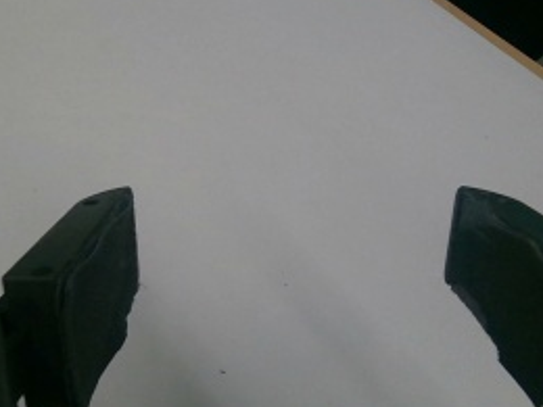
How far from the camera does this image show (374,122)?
0.263 metres

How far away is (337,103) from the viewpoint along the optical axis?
0.860 feet

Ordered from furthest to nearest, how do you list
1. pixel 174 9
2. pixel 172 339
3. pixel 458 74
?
pixel 458 74
pixel 174 9
pixel 172 339

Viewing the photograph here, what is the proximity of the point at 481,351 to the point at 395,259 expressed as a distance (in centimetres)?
4.7

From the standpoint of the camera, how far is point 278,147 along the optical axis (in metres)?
0.221

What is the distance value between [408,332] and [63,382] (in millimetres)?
140

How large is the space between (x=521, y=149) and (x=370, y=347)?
204mm

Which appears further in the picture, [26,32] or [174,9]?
[174,9]

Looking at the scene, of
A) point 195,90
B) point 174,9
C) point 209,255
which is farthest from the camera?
point 174,9

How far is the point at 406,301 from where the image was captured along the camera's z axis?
7.38 inches

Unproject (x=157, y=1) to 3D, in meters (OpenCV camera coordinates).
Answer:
(-0.069, -0.123, 0.267)

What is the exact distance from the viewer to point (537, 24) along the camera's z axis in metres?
1.517

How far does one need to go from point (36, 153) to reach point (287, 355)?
120 millimetres

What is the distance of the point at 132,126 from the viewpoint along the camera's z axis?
0.643 ft

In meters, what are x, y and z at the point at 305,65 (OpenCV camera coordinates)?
(0.021, -0.085, 0.278)

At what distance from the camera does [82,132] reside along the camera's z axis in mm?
184

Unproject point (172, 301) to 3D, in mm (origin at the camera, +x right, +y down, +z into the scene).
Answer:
(-33, 33, 152)

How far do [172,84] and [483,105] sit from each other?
0.225m

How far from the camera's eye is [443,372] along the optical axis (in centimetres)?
17.2

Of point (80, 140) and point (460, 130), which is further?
point (460, 130)

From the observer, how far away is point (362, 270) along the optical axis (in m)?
0.190

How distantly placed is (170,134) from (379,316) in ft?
0.380

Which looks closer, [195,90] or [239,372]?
[239,372]
